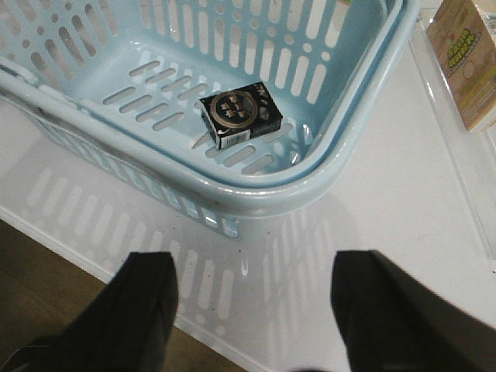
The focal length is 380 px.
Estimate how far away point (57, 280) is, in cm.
104.2
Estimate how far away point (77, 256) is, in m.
0.357
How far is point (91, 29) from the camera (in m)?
0.403
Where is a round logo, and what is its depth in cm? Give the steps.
Position in the image: (233, 108)
Endpoints: (211, 109), (256, 109)
Size in the image = 256 - 211 = 45 px
True size ~ 4.8 cm
Distance = focal length * true size / size in the image = 380 * 4.8 / 45 = 40.5 cm
